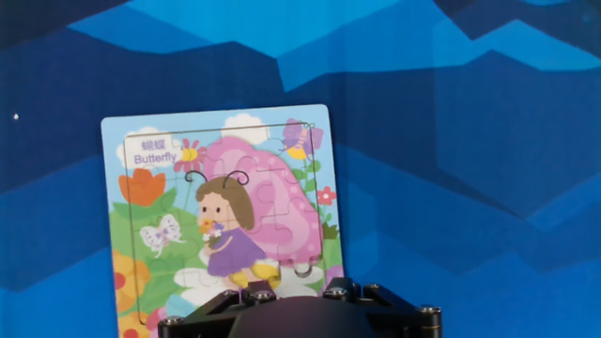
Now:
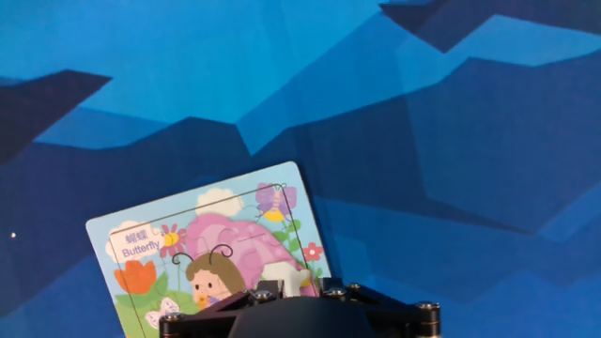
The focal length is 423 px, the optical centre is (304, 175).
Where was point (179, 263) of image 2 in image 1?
[192, 181]
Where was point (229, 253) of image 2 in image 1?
[245, 181]
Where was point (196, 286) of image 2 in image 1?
[203, 209]
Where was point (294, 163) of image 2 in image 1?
[325, 107]
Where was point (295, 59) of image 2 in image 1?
[343, 13]
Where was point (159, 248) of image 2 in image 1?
[174, 161]
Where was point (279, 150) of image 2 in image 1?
[313, 92]
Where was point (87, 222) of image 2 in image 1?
[103, 120]
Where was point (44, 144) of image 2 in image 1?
[78, 32]
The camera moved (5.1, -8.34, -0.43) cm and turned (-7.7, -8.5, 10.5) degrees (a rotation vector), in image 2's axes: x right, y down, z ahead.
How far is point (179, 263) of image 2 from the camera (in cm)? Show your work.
In image 1: (192, 181)
Lens distortion: small
With the camera's turn undone = (192, 181) rotated by (7.7, 8.5, -10.5) degrees = (254, 139)
Disparity in y = 139 - 263 = -124 px
Pixels from centre = 139 - 175 = -36 px
Depth = (focal length · move down - pixels from centre · move ahead) / disparity = (423 · (-8.34) - (-36) · (-0.43)) / (-124) = (-3527.82 - 15.48) / (-124) = -3543.3 / (-124) = 28.6 cm
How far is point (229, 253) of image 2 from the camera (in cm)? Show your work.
In image 1: (245, 181)
Lens distortion: small
With the camera's turn undone = (245, 181) rotated by (7.7, 8.5, -10.5) degrees = (305, 129)
Disparity in y = 129 - 253 = -124 px
Pixels from centre = 129 - 175 = -46 px
Depth = (focal length · move down - pixels from centre · move ahead) / disparity = (423 · (-8.34) - (-46) · (-0.43)) / (-124) = (-3527.82 - 19.78) / (-124) = -3547.6 / (-124) = 28.6 cm
